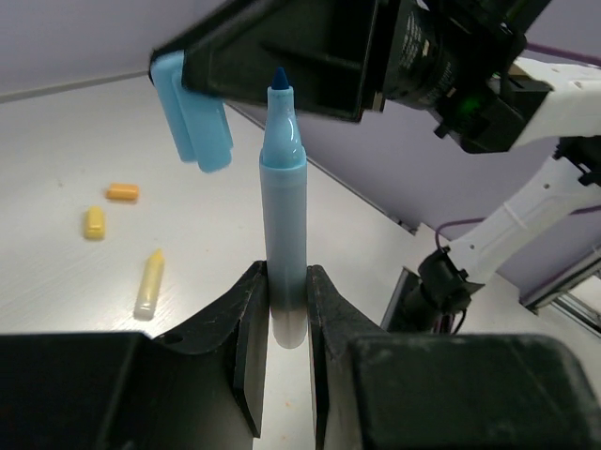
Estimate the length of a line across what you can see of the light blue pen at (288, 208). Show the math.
Physical size ≈ 1.4 cm
Edges: (263, 208), (306, 208)
Size in pixels = 306 − 263 = 43 px
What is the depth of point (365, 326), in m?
0.08
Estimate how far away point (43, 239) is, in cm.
45.4
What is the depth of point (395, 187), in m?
0.86
